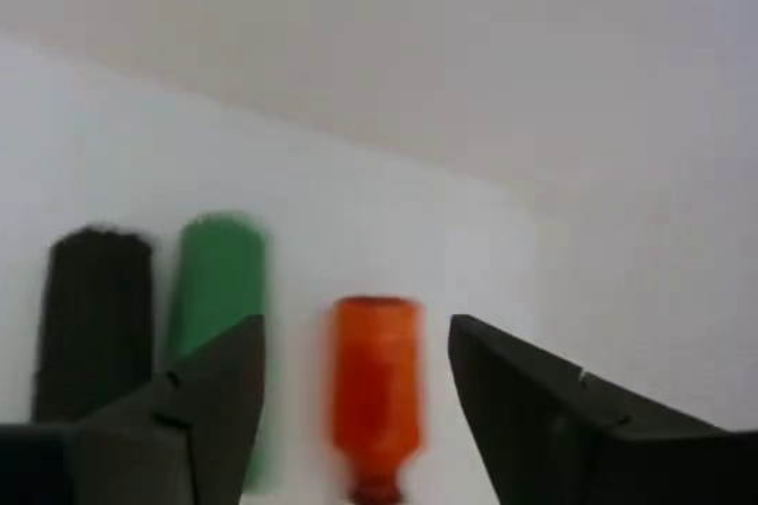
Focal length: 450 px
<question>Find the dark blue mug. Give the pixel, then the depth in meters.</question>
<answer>No dark blue mug in this image</answer>
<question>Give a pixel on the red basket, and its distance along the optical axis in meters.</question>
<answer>Red basket not found</answer>
